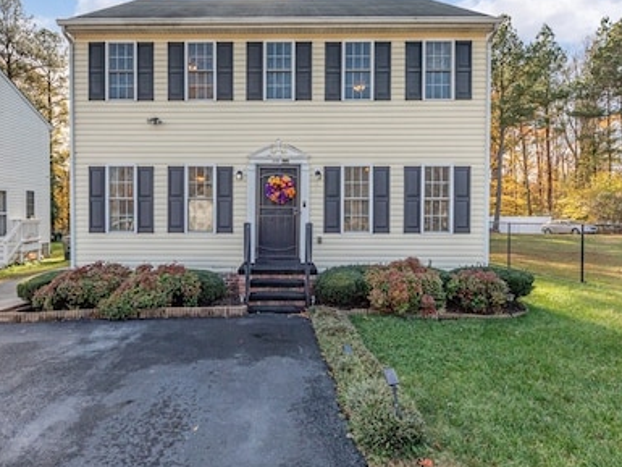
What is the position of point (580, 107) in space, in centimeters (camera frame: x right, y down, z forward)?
(1766, -851, 2790)

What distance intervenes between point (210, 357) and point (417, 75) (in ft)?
23.1

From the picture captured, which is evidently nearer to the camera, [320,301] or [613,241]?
[320,301]

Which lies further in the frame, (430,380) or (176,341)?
(176,341)

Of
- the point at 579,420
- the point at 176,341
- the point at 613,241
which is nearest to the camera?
the point at 579,420

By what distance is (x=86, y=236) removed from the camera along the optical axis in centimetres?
841

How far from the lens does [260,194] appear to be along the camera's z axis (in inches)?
342

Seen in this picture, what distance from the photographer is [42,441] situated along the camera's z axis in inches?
131

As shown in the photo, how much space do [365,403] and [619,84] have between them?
30966mm

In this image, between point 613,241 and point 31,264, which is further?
point 613,241

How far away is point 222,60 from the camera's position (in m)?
8.29

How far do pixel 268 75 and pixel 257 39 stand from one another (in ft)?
2.58

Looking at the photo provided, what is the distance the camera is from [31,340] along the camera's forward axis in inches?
227

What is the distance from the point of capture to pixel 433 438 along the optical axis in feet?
11.4

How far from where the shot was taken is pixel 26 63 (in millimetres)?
20869

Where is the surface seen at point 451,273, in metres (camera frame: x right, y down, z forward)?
(2.57, 0.71, 7.95)

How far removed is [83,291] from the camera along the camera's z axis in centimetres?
695

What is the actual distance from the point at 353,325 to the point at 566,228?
25.6 metres

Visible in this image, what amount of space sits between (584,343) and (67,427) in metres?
6.29

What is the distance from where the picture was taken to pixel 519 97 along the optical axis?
25.9 metres

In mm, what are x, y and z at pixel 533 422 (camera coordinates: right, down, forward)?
(1869, 1588, 3815)

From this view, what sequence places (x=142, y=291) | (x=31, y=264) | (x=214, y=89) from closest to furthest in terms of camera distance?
(x=142, y=291), (x=214, y=89), (x=31, y=264)

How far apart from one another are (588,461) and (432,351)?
2316 mm
